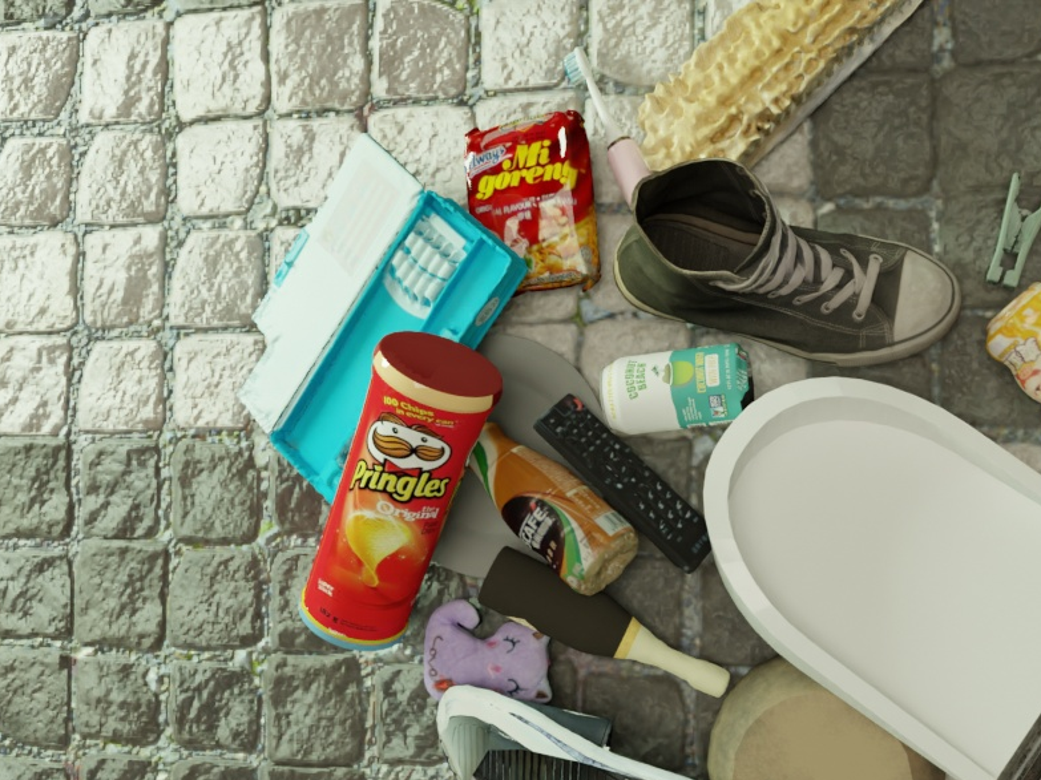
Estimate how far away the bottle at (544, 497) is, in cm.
85.4
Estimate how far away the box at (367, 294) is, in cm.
89.4
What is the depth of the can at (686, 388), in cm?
84.7
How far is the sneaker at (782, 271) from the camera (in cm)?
78.8
